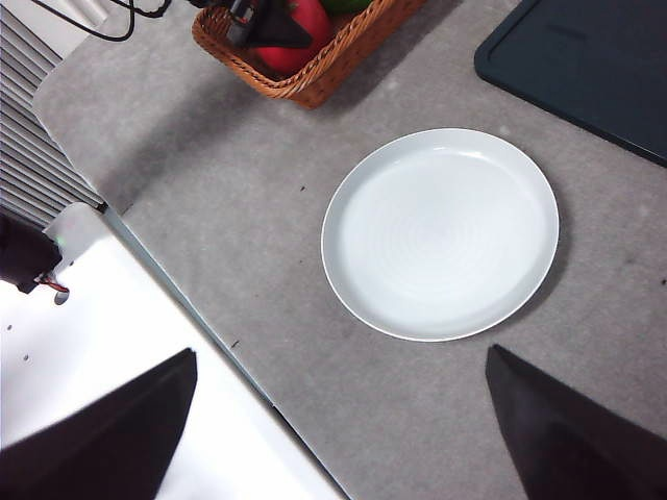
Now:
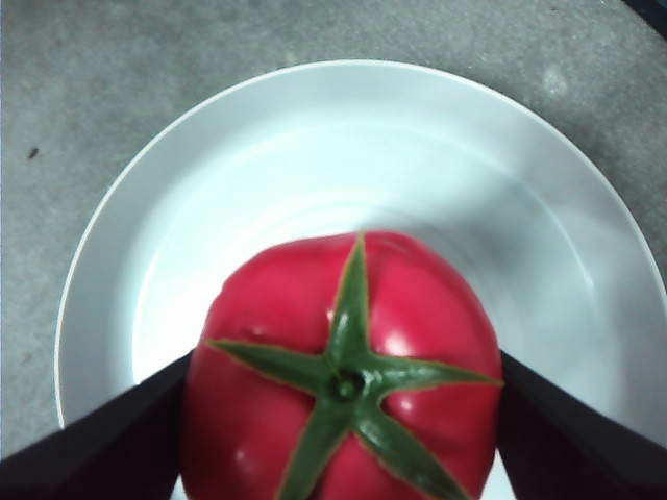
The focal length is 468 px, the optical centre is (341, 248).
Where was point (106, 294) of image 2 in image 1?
[336, 226]
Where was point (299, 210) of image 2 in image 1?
[410, 188]
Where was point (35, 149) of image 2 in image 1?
[303, 187]
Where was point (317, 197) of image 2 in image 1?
[417, 182]
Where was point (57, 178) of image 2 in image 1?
[313, 195]
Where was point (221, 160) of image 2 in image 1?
[379, 175]
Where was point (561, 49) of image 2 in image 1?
[506, 121]
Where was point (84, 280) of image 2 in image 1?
[330, 219]
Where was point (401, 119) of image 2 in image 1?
[447, 150]
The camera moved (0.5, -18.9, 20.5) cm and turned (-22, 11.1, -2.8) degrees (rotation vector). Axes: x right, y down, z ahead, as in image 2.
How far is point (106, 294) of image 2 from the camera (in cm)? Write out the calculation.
In image 1: (336, 226)
Lens distortion: small
With the camera's turn undone = (336, 226) rotated by (22, -11.1, 2.8) degrees = (244, 27)
Parallax in y = 27 − 294 = -267 px
Pixels from centre = 27 − 248 = -221 px
Depth = (focal length × move down − pixels from centre × move ahead) / parallax = (468 × (-18.9) − (-221) × 20.5) / (-267) = (-8845.2 − (-4530.5)) / (-267) = -4314.7 / (-267) = 16.2 cm
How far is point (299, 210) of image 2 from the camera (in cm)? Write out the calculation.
In image 1: (410, 188)
Lens distortion: small
With the camera's turn undone = (410, 188) rotated by (22, -11.1, 2.8) degrees = (329, -11)
Parallax in y = -11 − 210 = -221 px
Pixels from centre = -11 − 248 = -259 px
Depth = (focal length × move down − pixels from centre × move ahead) / parallax = (468 × (-18.9) − (-259) × 20.5) / (-221) = (-8845.2 − (-5309.5)) / (-221) = -3535.7 / (-221) = 16.0 cm
